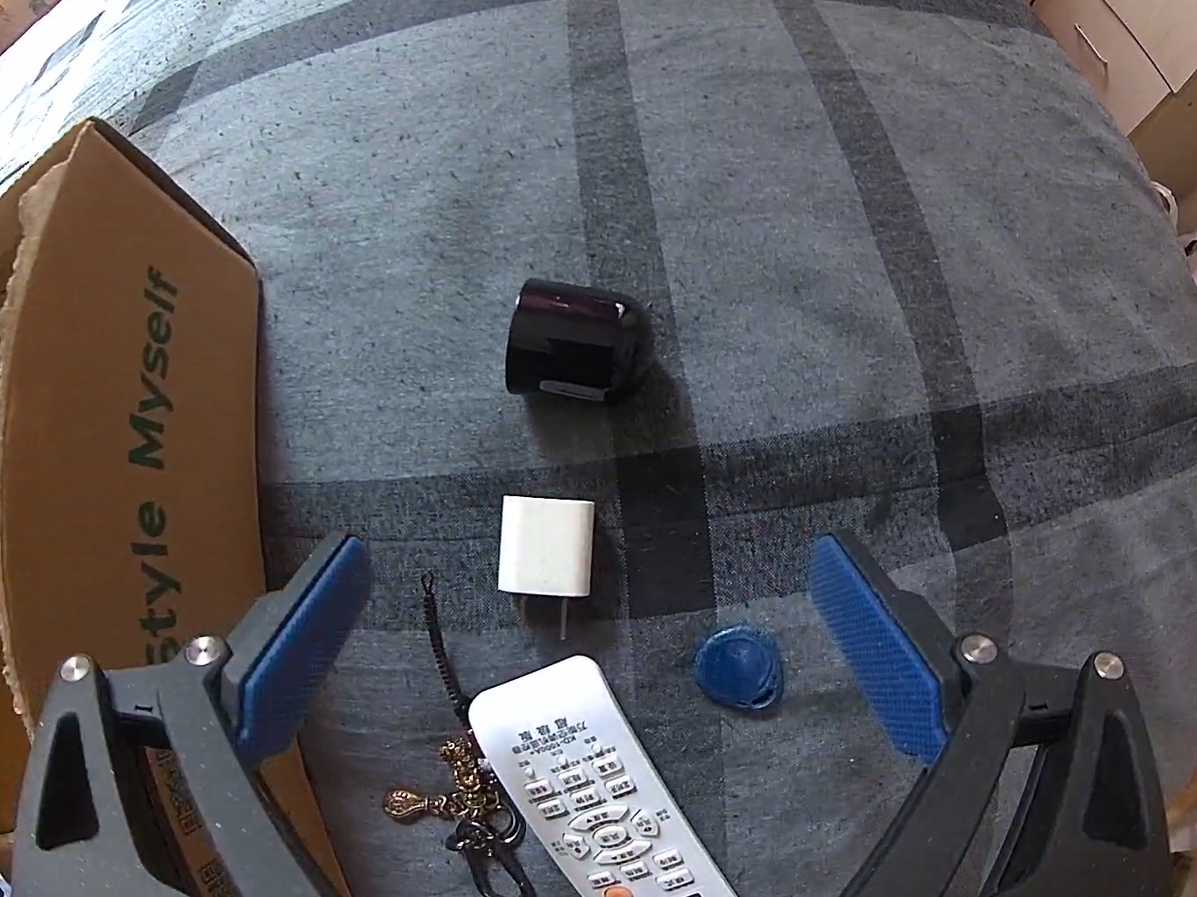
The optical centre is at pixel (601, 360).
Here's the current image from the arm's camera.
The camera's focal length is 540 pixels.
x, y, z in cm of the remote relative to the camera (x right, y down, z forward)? (-1.1, 10.9, 13.8)
